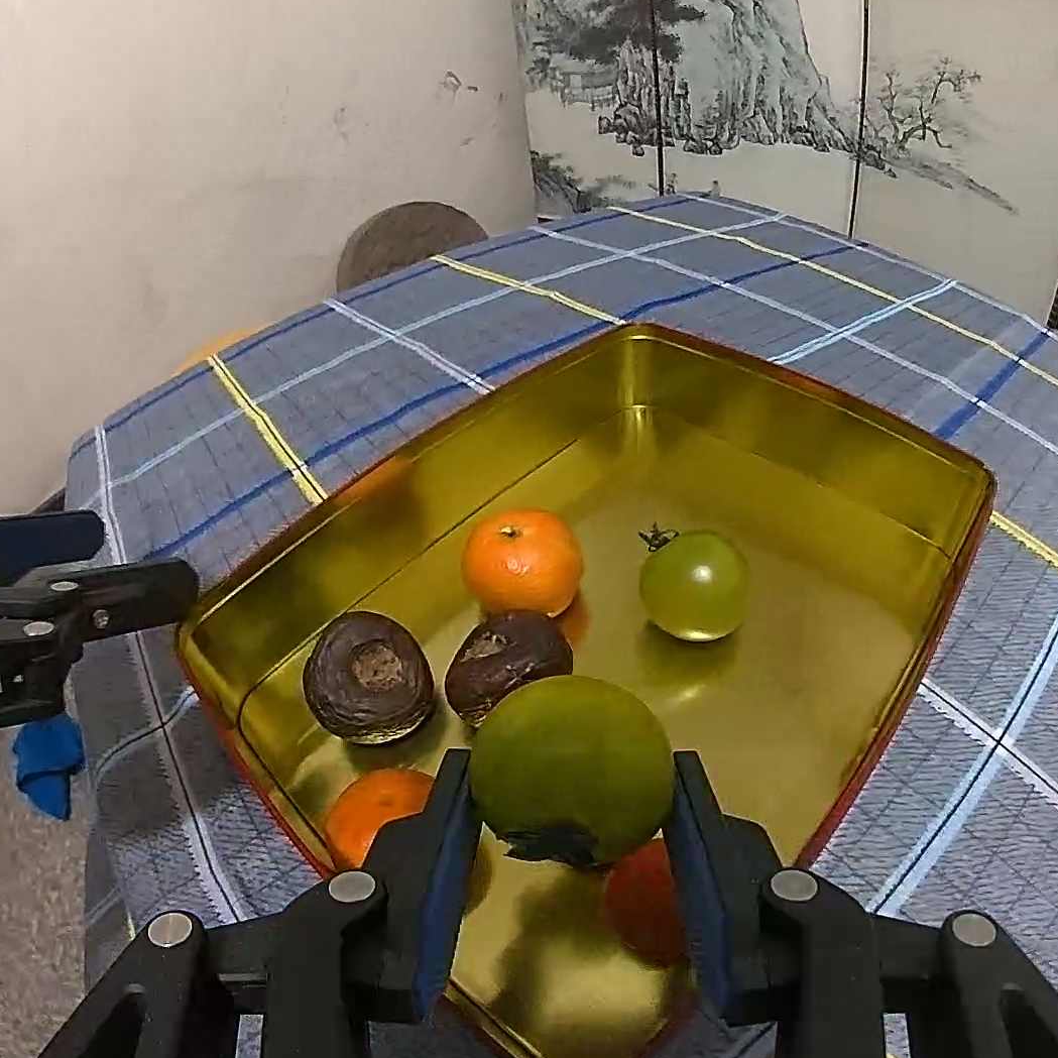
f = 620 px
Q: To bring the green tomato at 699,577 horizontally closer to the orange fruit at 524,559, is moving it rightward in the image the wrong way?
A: yes
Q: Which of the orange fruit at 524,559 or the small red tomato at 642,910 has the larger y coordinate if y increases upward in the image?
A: the orange fruit
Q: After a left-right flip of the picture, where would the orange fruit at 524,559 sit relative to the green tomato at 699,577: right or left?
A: right
